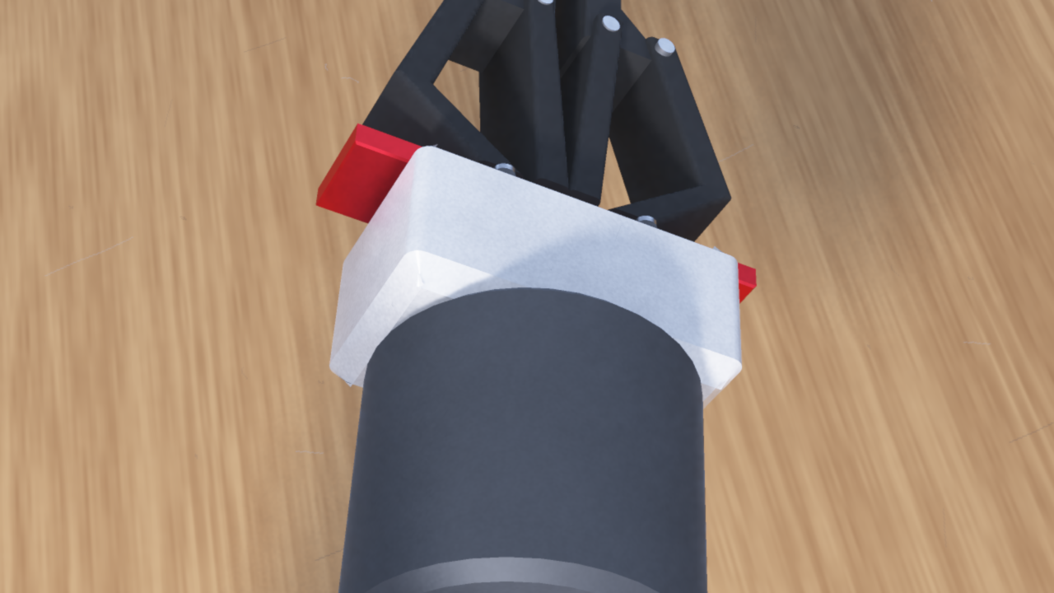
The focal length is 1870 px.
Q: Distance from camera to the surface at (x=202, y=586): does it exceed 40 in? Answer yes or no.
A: no
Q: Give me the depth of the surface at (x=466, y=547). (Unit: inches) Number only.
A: 12.8
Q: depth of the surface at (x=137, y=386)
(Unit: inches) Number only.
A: 29.6
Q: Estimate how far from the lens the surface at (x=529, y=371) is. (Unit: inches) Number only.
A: 13.7
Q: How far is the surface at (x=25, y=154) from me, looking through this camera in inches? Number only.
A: 32.7
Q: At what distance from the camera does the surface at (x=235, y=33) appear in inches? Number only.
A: 34.5
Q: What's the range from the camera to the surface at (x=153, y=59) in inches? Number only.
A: 34.1
